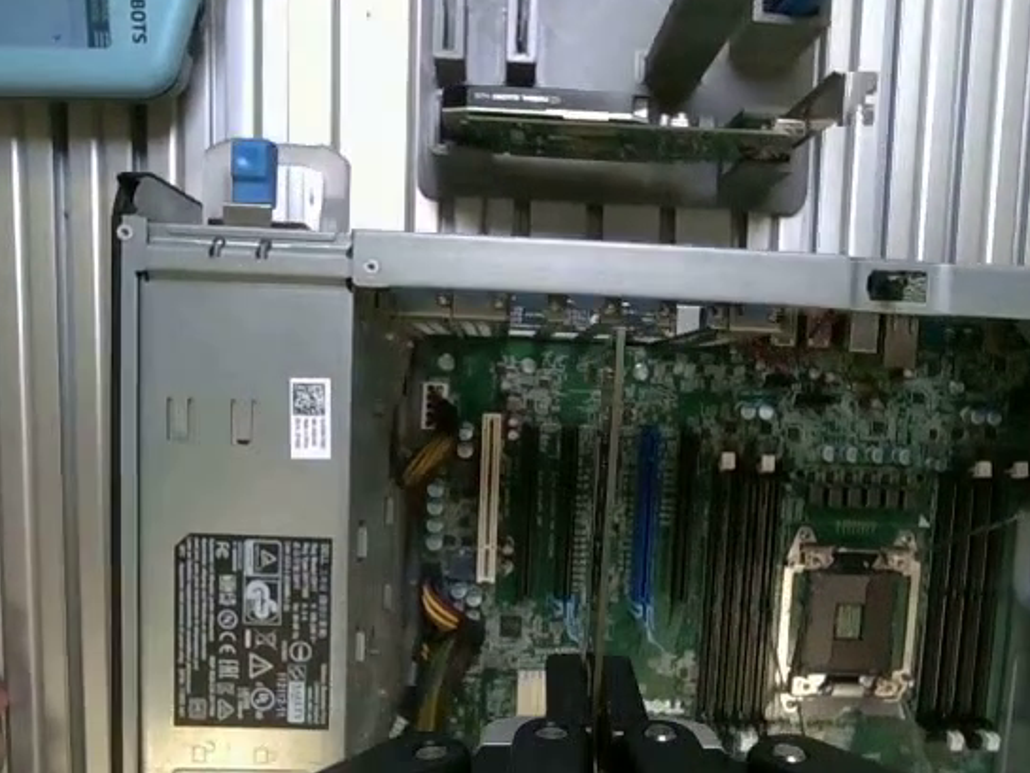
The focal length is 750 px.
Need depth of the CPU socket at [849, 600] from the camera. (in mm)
The range from the camera to the CPU socket at [849, 600] is 398 millimetres.
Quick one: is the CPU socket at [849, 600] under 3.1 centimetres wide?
no
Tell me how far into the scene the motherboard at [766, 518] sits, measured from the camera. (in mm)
From the lens, the motherboard at [766, 518] is about 393 millimetres away.
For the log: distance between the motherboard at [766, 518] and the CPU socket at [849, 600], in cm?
The Euclidean distance from the motherboard at [766, 518] to the CPU socket at [849, 600] measures 6.5 centimetres.
